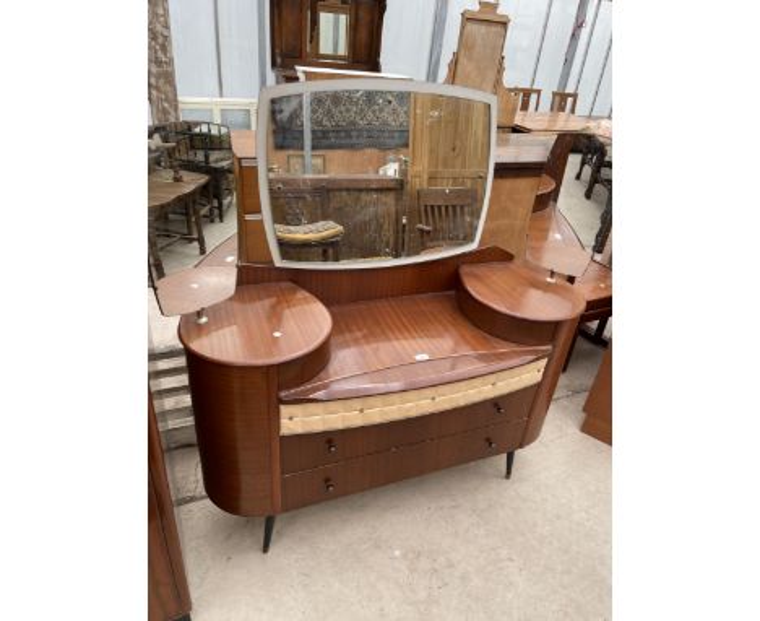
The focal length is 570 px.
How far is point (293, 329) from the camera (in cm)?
151.0
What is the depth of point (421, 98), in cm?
150.3
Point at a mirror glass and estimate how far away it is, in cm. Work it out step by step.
Position in the image: (374, 174)
Edges: (262, 186), (489, 161)
Apparent span = √((489 - 262)² + (186 - 161)²) = 228 px
True span ≈ 64.1 cm
Distance = focal length · true span / apparent span = 570 · 64.1 / 228 = 160.2 cm
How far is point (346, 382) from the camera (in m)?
1.544
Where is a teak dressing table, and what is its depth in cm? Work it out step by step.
Position in the image: (374, 321)
Edges: (263, 548), (481, 93)
Apparent span = √((481 - 263)² + (548 - 93)²) = 505 px
True span ≈ 149.1 cm
Distance = focal length · true span / apparent span = 570 · 149.1 / 505 = 168.3 cm
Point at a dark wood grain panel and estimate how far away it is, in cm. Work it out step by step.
Position in the image: (374, 277)
Edges: (237, 283), (510, 257)
Apparent span = √((510 - 237)² + (283 - 257)²) = 274 px
True span ≈ 89.3 cm
Distance = focal length · true span / apparent span = 570 · 89.3 / 274 = 185.8 cm
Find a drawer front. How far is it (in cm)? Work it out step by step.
Position in the image: (400, 431)
Edges: (283, 457), (530, 402)
Apparent span = √((530 - 283)² + (457 - 402)²) = 253 px
True span ≈ 76.8 cm
Distance = focal length · true span / apparent span = 570 · 76.8 / 253 = 173.0 cm
